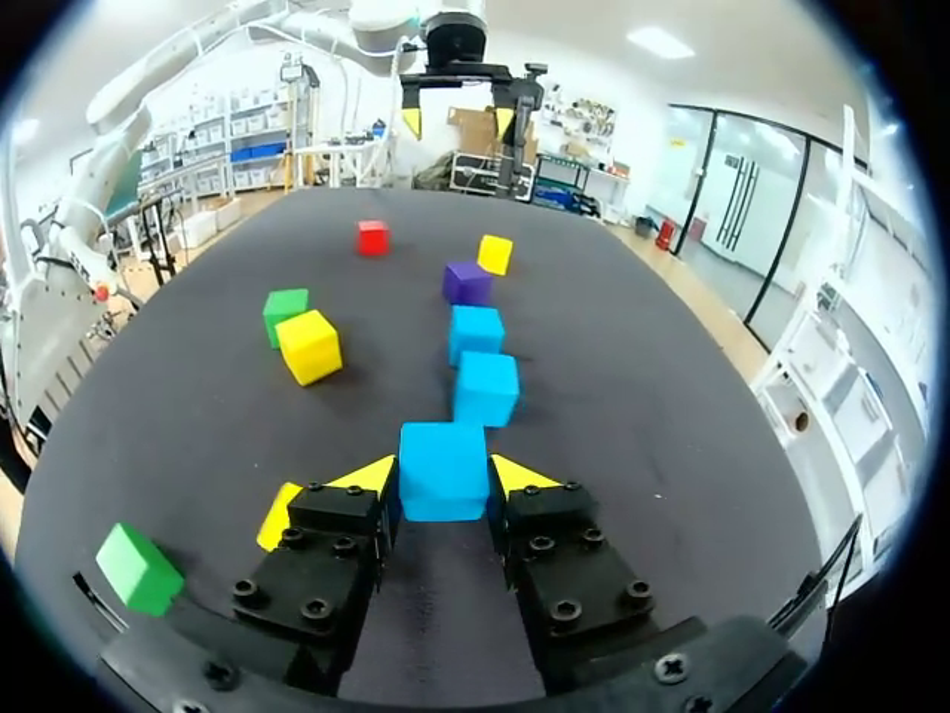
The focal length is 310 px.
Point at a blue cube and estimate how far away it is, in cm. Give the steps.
Location: (486, 386)
Opposite edges: (456, 386), (518, 392)
Span in the image = √((518 − 456)² + (392 − 386)²) = 62 px
Actual span ≈ 3.2 cm
Depth = focal length × actual span ÷ span in the image = 310 × 3.2 ÷ 62 = 16.0 cm
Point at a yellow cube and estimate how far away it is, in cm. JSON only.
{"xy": [308, 340], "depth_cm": 16.7}
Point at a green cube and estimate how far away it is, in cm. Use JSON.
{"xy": [285, 303], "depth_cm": 19.1}
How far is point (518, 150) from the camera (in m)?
2.073
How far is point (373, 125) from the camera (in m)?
2.991
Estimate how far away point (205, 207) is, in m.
2.301
